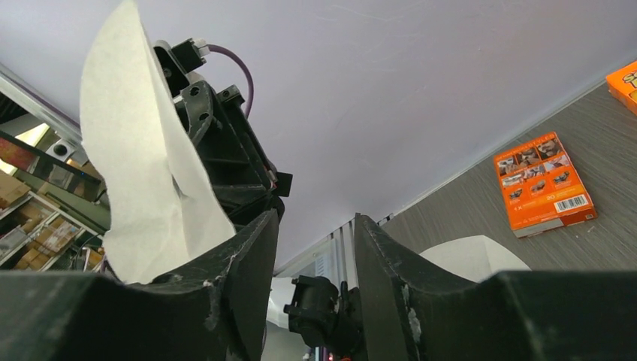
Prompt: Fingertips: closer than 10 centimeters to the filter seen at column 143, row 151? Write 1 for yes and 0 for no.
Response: 1

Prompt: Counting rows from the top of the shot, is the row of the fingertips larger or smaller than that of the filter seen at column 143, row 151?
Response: larger

